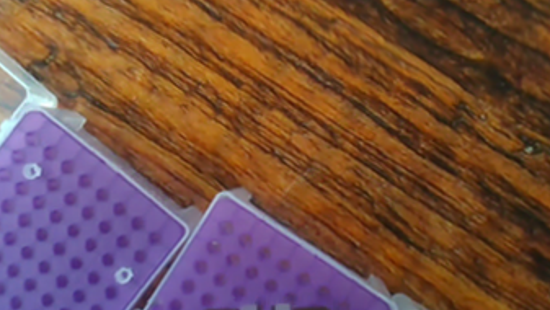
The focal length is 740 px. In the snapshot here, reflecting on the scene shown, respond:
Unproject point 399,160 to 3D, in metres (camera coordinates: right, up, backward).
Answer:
(0.055, -0.002, -0.329)

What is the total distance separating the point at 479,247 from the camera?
32.7cm

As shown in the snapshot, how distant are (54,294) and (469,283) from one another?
175 millimetres

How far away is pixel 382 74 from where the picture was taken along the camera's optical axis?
1.077ft

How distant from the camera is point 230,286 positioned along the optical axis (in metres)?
0.29

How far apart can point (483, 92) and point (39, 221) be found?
0.642ft

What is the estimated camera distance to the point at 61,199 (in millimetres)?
293

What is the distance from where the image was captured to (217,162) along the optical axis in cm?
33.5

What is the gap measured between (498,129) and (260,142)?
10.6 centimetres

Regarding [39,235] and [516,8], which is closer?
[39,235]

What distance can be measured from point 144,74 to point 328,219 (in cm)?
10.7

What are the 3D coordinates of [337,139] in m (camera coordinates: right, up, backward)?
(0.028, 0.007, -0.331)

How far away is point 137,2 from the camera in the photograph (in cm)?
33.7

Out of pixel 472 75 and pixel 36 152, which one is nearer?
pixel 36 152

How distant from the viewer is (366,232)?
330mm

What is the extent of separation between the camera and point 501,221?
1.070 ft

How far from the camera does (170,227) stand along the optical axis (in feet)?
0.95

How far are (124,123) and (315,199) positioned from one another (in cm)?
9.4

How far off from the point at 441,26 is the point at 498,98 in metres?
0.04

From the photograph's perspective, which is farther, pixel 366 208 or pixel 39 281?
pixel 366 208

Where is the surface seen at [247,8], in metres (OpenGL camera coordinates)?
(-0.013, 0.067, -0.333)
